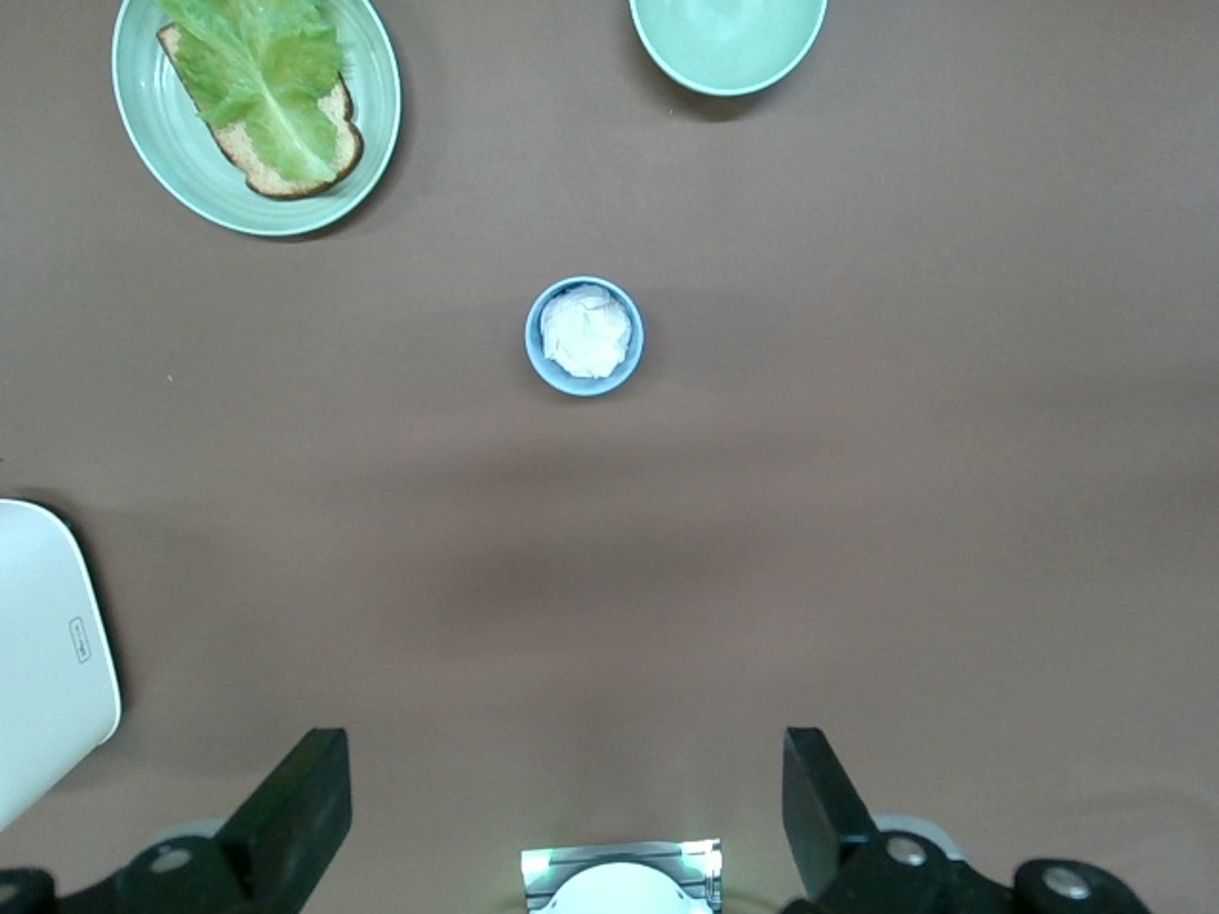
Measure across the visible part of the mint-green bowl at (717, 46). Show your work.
Actual size ~ 11.4 cm
Edges: (644, 47), (810, 47)
Size in the image = 810 - 644 = 166 px
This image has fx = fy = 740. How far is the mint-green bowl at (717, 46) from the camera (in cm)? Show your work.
Distance from the camera = focal length * actual size / size in the image = 740 * 11.4 / 166 = 50.8 cm
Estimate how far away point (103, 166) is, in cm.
54.8
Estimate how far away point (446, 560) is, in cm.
63.8
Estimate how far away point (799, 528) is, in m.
0.642
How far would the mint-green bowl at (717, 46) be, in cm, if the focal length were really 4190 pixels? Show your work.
Distance from the camera = focal length * actual size / size in the image = 4190 * 11.4 / 166 = 287.7 cm
